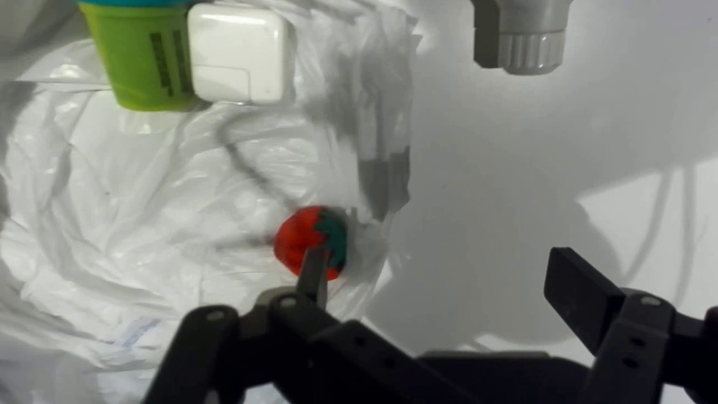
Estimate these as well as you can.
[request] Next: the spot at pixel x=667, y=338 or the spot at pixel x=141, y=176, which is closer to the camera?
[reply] the spot at pixel x=667, y=338
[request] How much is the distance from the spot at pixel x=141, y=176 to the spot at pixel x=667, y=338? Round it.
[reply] Close to 0.25 m.
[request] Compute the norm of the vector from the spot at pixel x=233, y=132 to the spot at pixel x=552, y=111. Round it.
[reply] Around 0.19 m, point to point.
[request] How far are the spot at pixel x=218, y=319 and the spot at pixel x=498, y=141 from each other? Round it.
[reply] Close to 0.20 m.
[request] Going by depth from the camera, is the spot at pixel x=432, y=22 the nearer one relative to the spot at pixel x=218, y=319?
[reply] no
